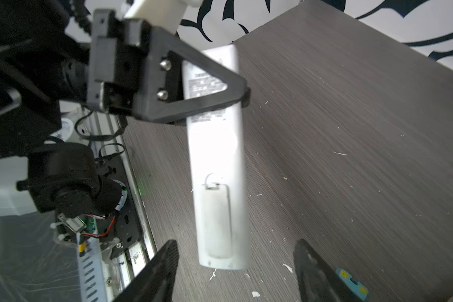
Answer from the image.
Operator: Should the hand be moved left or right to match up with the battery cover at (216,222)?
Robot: left
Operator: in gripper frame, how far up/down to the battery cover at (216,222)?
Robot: 0.032 m down
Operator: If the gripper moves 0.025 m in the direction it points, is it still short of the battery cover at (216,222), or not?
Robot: yes
